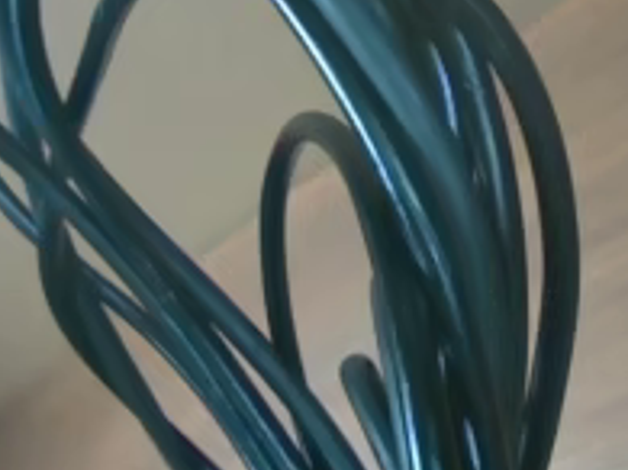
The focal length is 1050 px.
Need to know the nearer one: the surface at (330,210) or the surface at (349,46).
the surface at (349,46)
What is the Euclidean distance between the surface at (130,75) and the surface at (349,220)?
20.1 cm
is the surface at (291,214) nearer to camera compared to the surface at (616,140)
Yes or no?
no
